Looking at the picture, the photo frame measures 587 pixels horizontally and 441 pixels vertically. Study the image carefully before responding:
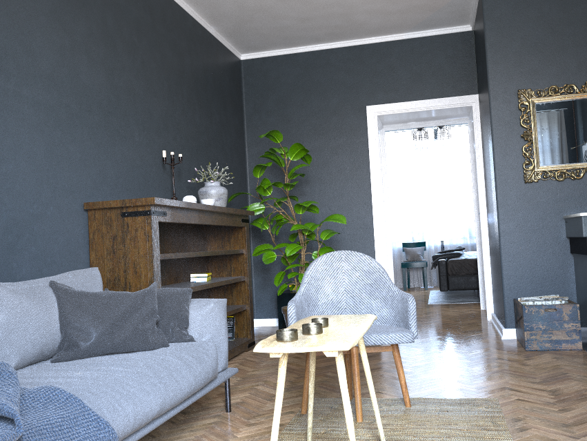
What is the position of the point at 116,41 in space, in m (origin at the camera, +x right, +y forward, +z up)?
(-1.19, 4.11, 1.20)

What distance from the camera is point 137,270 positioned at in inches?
139

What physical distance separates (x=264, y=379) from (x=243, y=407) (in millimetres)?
679

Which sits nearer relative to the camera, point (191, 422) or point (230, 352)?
point (191, 422)

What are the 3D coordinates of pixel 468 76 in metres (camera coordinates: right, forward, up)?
(1.79, 6.23, 1.47)

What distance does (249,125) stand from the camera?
6.76 m

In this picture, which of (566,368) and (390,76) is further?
(390,76)

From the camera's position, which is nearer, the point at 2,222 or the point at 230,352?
the point at 2,222

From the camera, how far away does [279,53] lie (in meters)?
6.69

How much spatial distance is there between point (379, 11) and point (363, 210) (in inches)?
78.6

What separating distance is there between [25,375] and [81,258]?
1292 millimetres

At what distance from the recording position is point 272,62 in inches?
265

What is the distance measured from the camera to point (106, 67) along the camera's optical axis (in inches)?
156

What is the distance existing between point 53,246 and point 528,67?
154 inches

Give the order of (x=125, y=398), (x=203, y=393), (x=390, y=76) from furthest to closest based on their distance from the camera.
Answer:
(x=390, y=76)
(x=203, y=393)
(x=125, y=398)

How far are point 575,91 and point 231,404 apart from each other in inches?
144

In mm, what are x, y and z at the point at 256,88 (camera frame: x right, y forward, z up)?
(-404, 6751, 1457)

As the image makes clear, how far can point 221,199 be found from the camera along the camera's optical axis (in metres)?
4.89

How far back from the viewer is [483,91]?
220 inches

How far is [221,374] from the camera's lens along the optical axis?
310 centimetres

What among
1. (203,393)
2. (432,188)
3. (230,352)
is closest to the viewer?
(203,393)

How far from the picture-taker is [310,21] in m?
5.89

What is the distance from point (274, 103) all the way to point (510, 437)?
190 inches
